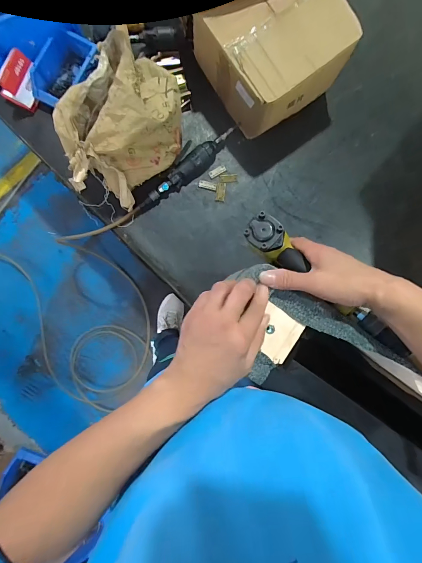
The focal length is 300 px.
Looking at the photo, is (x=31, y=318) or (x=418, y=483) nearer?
(x=418, y=483)

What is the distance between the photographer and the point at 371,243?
0.881 meters

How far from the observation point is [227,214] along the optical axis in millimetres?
859

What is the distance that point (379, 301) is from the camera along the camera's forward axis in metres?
0.314

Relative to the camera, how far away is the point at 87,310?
4.213ft

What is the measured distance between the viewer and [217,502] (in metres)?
0.219

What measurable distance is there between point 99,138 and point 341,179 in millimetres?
653

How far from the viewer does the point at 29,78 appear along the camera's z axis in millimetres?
780

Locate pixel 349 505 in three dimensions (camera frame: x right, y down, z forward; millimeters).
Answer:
(98, 158, 213)

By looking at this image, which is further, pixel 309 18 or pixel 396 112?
pixel 396 112

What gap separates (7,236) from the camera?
1258 mm

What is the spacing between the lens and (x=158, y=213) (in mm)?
844

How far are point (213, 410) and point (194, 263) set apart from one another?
0.577 meters

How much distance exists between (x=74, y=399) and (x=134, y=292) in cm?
49.9

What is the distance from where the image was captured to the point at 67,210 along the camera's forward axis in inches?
52.03

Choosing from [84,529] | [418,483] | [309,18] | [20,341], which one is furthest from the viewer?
[20,341]

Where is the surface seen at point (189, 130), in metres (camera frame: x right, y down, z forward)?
(-0.061, -0.427, 0.850)

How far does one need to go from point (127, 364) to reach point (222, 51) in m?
1.109

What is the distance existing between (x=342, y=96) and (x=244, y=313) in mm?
840

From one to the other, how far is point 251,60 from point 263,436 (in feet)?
2.400

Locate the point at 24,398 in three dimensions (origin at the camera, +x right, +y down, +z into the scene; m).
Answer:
(-0.766, 0.480, 1.237)

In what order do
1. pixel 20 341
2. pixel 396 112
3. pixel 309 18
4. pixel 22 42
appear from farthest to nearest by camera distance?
pixel 20 341
pixel 396 112
pixel 22 42
pixel 309 18

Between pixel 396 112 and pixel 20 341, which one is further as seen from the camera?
pixel 20 341
